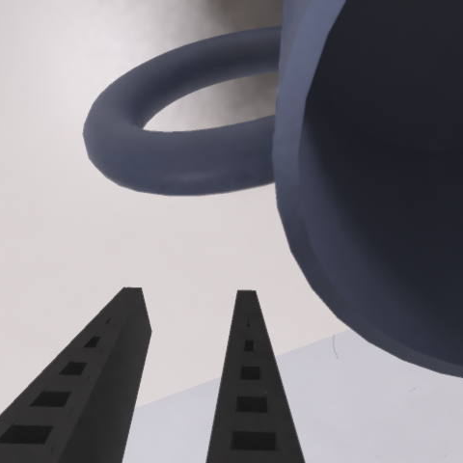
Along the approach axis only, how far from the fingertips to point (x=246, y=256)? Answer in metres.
0.054 metres
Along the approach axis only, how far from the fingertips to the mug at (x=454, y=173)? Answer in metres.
0.038 metres
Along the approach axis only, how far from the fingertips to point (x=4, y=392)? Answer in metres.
0.054 metres
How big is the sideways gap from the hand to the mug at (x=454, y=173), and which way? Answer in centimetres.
6.6 centimetres right
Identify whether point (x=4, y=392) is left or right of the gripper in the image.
left
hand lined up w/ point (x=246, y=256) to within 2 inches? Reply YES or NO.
YES
